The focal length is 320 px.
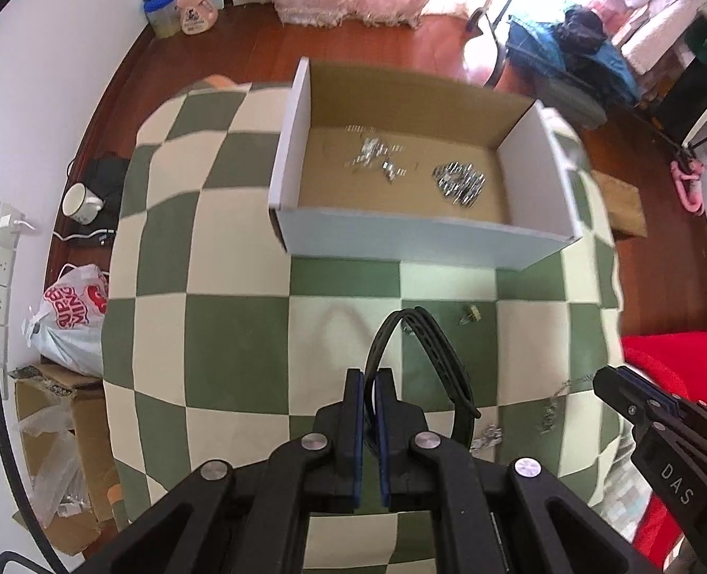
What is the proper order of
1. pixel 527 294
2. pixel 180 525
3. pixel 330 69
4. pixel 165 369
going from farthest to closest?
pixel 527 294 > pixel 165 369 > pixel 330 69 > pixel 180 525

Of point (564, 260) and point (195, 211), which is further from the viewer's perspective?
point (564, 260)

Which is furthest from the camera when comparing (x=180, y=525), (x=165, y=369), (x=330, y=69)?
(x=165, y=369)

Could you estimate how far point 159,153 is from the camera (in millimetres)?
252

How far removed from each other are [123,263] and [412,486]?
298mm

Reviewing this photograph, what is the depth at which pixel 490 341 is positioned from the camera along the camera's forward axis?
0.22 m

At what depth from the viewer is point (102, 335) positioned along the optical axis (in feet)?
0.80

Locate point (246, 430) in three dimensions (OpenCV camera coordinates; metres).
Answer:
(-0.073, 0.096, 0.194)

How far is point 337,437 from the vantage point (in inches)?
3.25

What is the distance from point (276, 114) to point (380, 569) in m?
0.43

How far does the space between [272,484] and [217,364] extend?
0.16 m

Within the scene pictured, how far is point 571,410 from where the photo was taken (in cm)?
21.8

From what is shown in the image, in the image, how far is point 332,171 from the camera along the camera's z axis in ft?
0.76

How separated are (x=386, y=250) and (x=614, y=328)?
0.927 feet

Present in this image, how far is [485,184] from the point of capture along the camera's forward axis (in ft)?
0.80

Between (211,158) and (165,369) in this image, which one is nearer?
(165,369)

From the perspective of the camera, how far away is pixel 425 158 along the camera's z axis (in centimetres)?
24.2

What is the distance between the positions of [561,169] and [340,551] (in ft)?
1.05

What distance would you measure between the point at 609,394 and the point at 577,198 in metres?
0.23

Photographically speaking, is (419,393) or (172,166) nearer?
(419,393)

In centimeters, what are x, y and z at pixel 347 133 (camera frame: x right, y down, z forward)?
(-0.6, -12.3, 24.0)

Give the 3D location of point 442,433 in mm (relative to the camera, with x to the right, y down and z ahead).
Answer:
(62, 104, 205)

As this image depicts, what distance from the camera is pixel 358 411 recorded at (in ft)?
0.31
